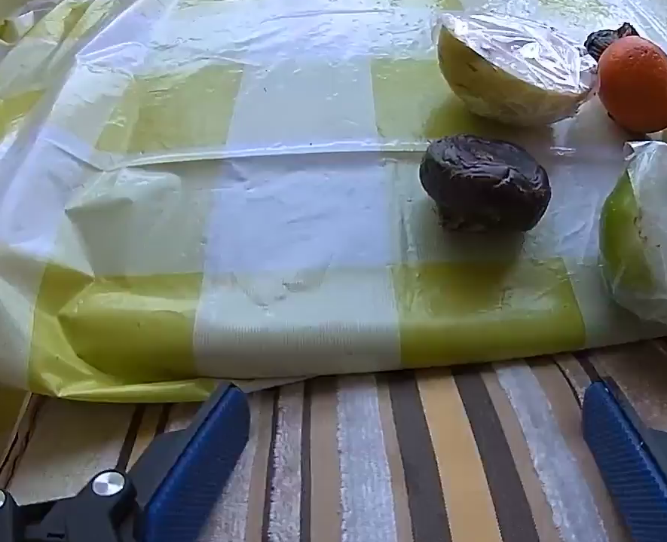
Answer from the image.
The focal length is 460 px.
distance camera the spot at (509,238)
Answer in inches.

5.6

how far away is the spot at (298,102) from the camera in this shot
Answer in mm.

179

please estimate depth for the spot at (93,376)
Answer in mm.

123

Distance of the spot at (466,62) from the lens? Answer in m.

0.146

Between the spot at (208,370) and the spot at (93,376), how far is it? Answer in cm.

3.7

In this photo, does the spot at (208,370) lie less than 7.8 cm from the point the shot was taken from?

no

